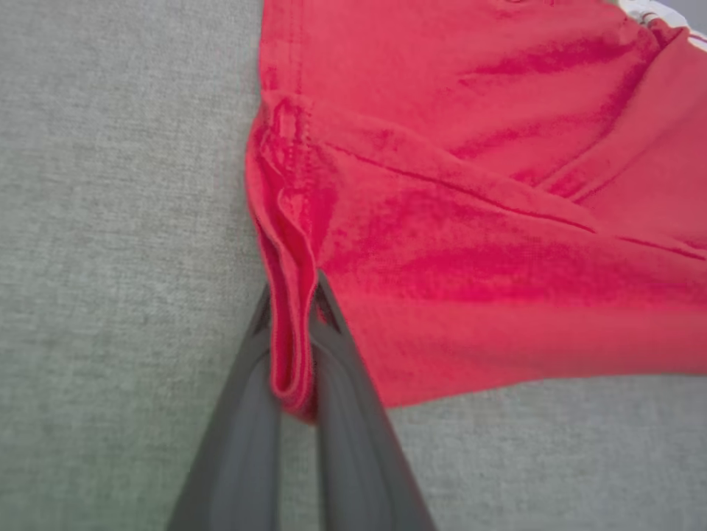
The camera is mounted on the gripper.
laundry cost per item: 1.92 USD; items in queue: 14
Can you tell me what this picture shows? A dark two-fingered gripper is holding the edge of a piece of red fabric that looks like a garment, lying on a plain grey surface.
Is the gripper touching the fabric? Yes, it is.
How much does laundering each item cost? It costs 1.92 USD per item.
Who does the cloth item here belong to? The photo doesn't show who owns it.
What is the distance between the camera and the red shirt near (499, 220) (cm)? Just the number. 12.8
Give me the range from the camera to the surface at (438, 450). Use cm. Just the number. 10.7
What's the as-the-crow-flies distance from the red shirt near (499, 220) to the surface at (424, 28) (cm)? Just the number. 10.4
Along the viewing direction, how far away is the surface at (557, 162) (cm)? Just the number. 15.5
